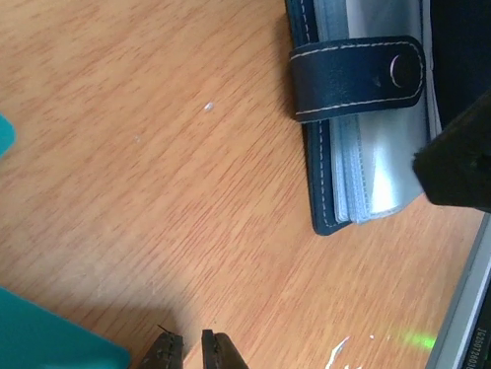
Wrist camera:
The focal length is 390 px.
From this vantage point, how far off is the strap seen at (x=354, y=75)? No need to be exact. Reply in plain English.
The strap seen at (x=354, y=75) sits 11 cm from the camera.
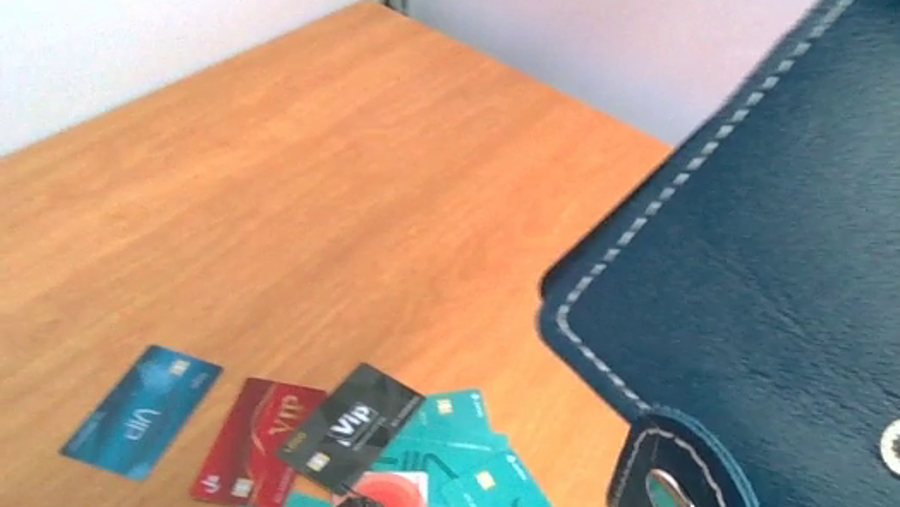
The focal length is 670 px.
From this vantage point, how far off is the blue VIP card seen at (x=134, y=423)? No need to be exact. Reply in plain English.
The blue VIP card seen at (x=134, y=423) sits 40 cm from the camera.
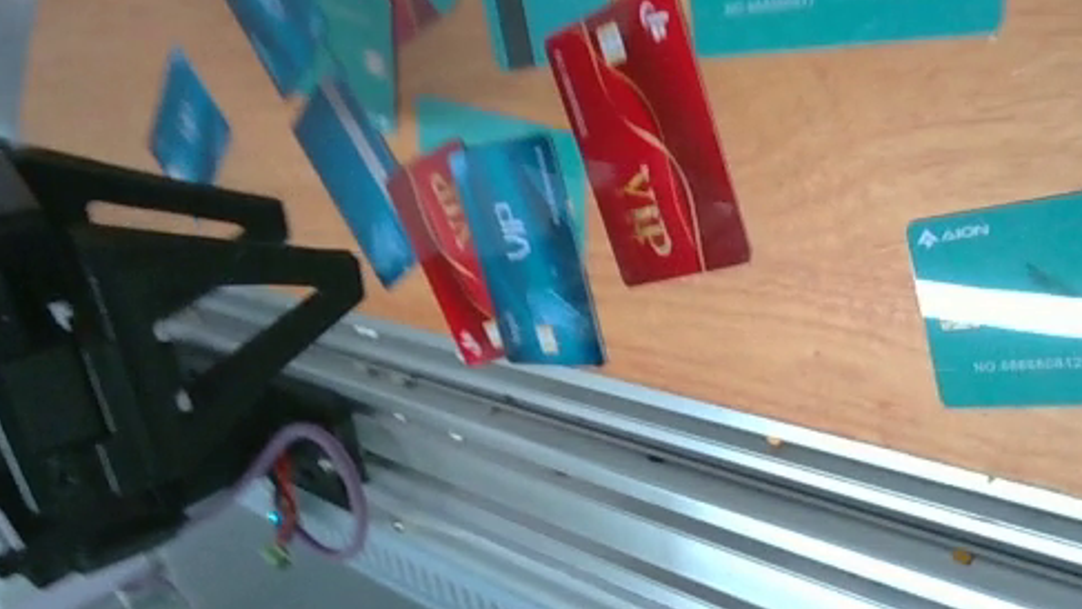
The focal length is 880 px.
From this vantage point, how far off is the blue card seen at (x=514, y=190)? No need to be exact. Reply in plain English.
The blue card seen at (x=514, y=190) sits 32 cm from the camera.
